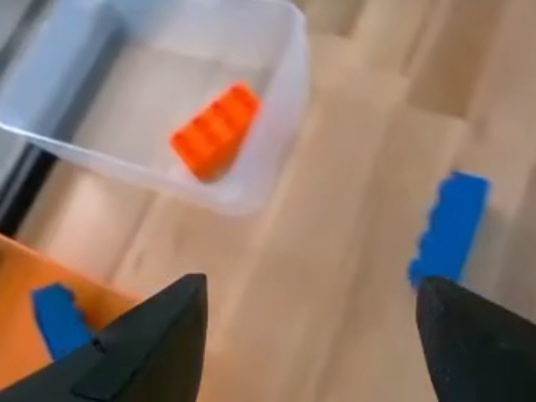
> Scanning this image left to right, as in English, would you reach the blue block near (58, 317) before or after the centre? Answer in JSON.
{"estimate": "before"}
> After a left-right flip of the image, is the red block near (215, 133) to the right or left of the blue block near (58, 317)? Answer in JSON.
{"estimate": "left"}
